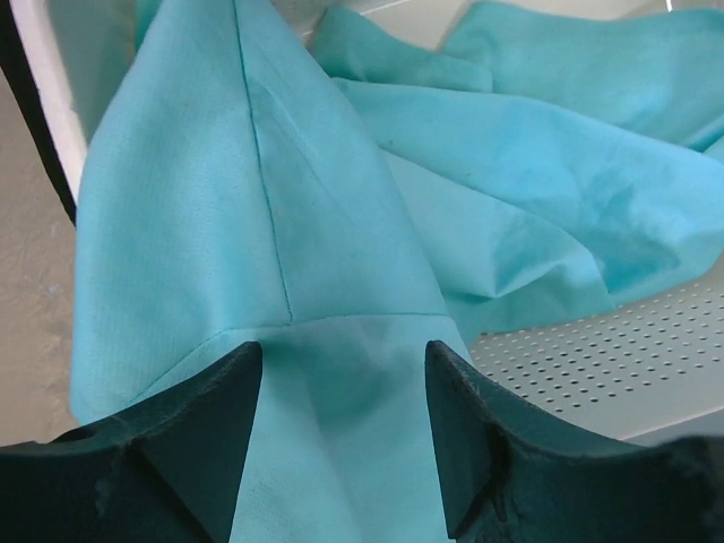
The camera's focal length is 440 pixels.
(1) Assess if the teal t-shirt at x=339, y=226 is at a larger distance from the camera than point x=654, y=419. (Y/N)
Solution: N.
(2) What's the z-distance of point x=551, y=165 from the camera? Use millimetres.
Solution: About 306 mm.
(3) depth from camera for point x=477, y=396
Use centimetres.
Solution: About 9.4 cm.
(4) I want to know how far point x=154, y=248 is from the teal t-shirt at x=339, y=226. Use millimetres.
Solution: About 63 mm.
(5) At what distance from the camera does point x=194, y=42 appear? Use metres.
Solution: About 0.133 m.
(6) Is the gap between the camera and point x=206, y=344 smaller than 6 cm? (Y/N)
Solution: N.
